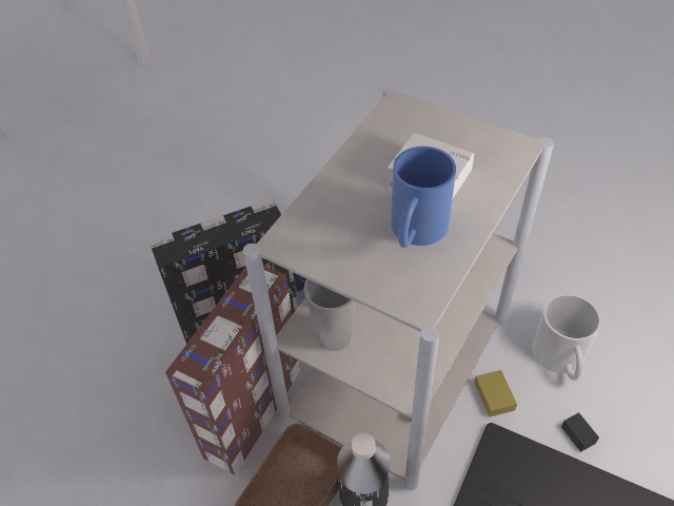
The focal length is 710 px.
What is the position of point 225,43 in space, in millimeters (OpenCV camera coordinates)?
(-276, -520, 1757)

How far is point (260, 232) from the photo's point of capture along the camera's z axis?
3.269ft

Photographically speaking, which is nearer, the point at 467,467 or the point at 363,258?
the point at 363,258

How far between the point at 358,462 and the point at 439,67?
1.06 meters

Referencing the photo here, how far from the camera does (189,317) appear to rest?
1.07 m

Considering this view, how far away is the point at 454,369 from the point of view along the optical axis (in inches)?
45.23

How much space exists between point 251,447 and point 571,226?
2.371ft

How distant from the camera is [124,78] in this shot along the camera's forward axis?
1.68 meters

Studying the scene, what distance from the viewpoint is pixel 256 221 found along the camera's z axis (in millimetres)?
1008

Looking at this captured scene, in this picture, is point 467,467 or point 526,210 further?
point 467,467

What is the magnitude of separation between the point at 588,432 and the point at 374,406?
1.057 ft

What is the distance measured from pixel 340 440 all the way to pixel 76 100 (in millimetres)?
1041

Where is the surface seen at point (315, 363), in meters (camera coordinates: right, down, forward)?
(-0.029, 0.146, 0.936)

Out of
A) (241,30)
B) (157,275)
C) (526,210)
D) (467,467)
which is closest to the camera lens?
(526,210)

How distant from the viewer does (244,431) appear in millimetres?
1026

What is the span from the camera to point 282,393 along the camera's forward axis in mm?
1050

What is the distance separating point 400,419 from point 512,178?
1.430 ft

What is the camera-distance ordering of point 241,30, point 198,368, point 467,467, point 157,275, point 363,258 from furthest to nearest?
1. point 241,30
2. point 157,275
3. point 467,467
4. point 198,368
5. point 363,258

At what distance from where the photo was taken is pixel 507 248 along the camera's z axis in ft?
3.44

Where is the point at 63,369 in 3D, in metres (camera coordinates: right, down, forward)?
(-0.456, 0.194, 1.180)

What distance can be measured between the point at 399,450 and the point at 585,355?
0.33m

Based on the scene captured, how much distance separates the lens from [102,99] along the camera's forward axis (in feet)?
5.36

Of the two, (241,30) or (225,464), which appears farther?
(241,30)
